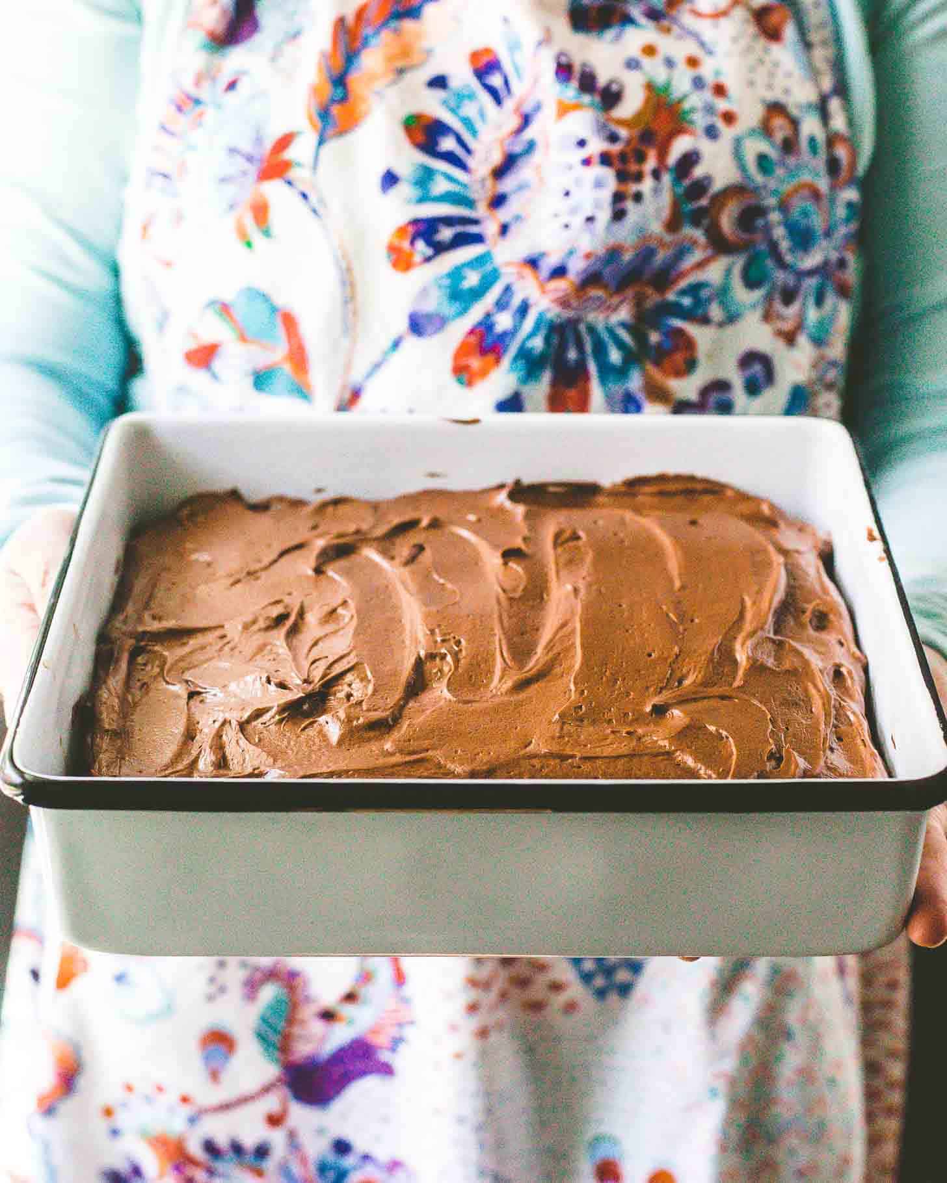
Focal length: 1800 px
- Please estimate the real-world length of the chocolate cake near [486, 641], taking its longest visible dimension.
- 215 mm or so.
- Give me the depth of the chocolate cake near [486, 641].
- Estimated at 514 mm.
